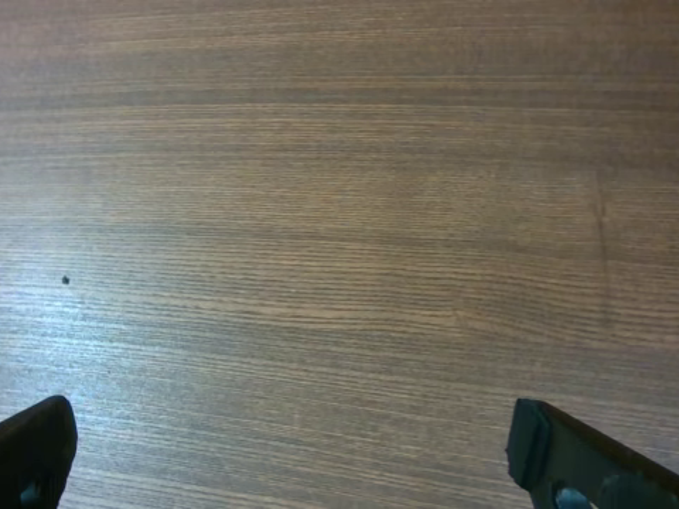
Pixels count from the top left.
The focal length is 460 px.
The camera sees the point at (x=198, y=241) at a depth of 270 millimetres.
Of the two, the point at (x=310, y=488) and the point at (x=556, y=185), the one nearest the camera is the point at (x=310, y=488).
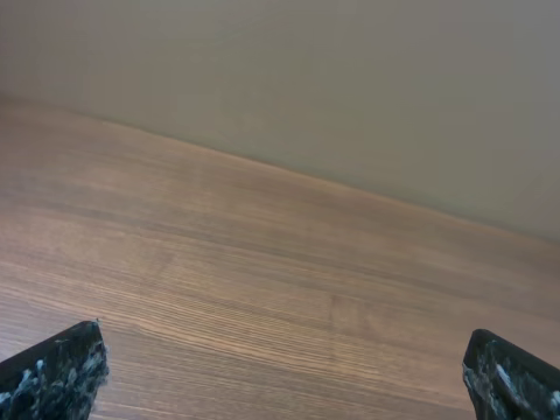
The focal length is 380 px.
The camera sees the point at (x=218, y=375) at a depth of 278 millimetres.
Of the two, the point at (x=172, y=127) and the point at (x=160, y=379), the one nearest the camera is the point at (x=160, y=379).
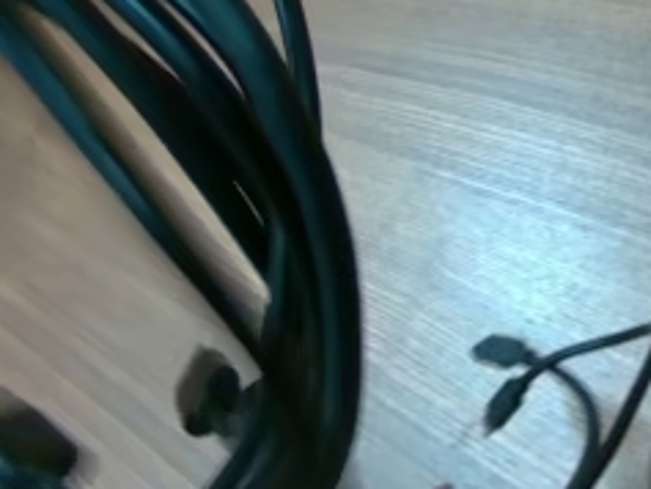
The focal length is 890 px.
The camera sees the point at (x=473, y=223) at a depth of 409 millimetres.
Of the two, the point at (x=528, y=380) and the point at (x=86, y=292), the one nearest the camera is the point at (x=528, y=380).
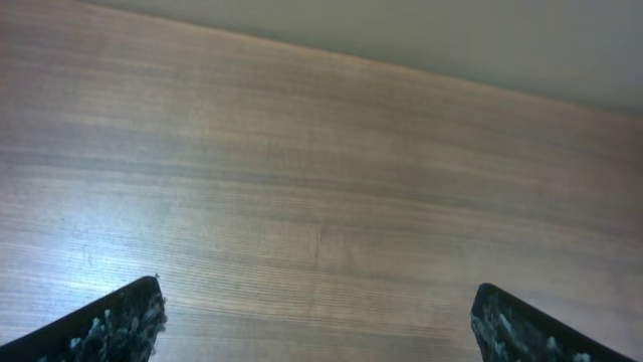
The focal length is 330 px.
The camera sees the point at (x=225, y=316) at a depth of 308 millimetres.
Of the two, the point at (x=120, y=88) and the point at (x=286, y=323), the one nearest the camera is the point at (x=286, y=323).
